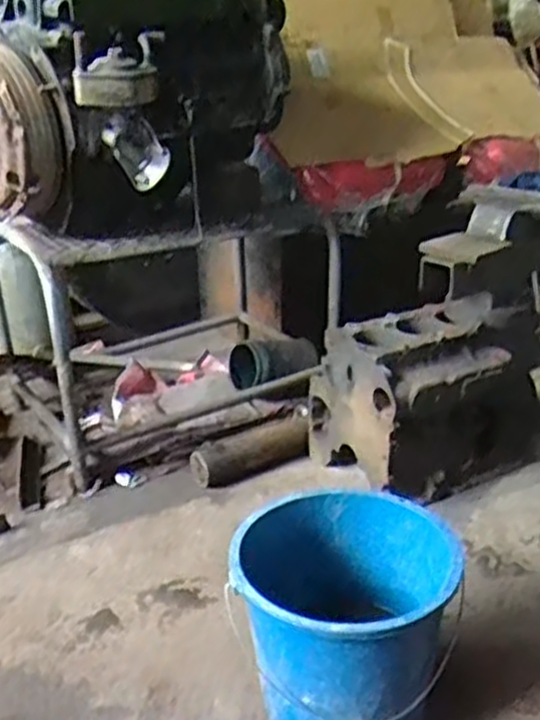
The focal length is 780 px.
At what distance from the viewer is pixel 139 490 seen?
167.5 centimetres

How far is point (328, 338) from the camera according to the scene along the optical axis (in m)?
1.61

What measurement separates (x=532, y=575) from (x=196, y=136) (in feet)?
3.60

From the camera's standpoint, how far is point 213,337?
7.696 ft

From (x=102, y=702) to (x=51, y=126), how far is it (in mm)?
993

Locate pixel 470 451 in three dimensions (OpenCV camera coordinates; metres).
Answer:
(0.410, 0.187, 1.567)

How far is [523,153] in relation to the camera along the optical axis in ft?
7.23

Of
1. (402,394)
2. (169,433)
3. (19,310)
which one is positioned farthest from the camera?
(19,310)

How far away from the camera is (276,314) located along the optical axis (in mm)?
2223

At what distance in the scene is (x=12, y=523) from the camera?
5.078 ft

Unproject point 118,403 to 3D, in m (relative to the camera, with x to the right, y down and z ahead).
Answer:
(-0.343, 0.099, 1.796)

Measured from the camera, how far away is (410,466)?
5.010 ft

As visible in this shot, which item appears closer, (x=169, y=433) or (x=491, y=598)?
(x=491, y=598)

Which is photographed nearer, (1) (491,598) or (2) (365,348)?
(1) (491,598)

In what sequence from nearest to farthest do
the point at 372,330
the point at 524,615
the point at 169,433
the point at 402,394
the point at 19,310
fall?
the point at 524,615
the point at 402,394
the point at 372,330
the point at 169,433
the point at 19,310

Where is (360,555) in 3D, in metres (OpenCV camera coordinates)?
(0.127, 0.276, 1.085)

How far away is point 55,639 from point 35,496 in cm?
45.5

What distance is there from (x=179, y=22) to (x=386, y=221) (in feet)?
2.58

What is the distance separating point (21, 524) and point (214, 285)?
100.8cm

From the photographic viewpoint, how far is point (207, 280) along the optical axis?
238.5 cm

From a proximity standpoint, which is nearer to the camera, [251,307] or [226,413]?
[226,413]

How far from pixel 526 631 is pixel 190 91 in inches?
48.19

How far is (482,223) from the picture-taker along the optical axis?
1.61 metres
